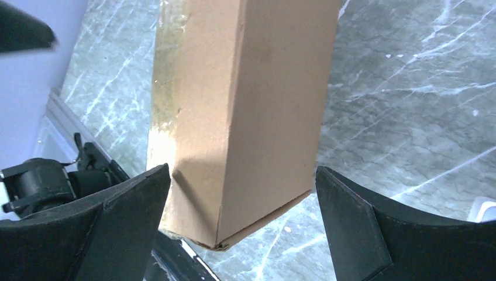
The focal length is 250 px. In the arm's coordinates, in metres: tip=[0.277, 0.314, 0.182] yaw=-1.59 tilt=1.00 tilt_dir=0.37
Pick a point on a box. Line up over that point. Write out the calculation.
Box: pixel (243, 50)
Spot straight below the gripper: (242, 171)
Offset right in the image ≈ 0.008 m
Offset up in the image ≈ 0.067 m
Image right, in the arm's axes = (cos(yaw), sin(yaw)) = (cos(-1.59), sin(-1.59)) = (-0.019, -1.000)
Image up, in the arm's axes = (-sin(yaw), cos(yaw)) = (1.000, -0.019)
Move = offset right × image right + offset up × image up = 0.008 × (-0.019, -1.000) + 0.067 × (1.000, -0.019) = (0.067, -0.009) m
Target = tip + move = (0.277, 0.314) + (0.067, -0.009) = (0.344, 0.305) m
Length of the move = √(0.067² + (-0.009)²) = 0.068 m
Lined up to begin with (within 0.02 m)? 0.068 ≥ 0.02, so no
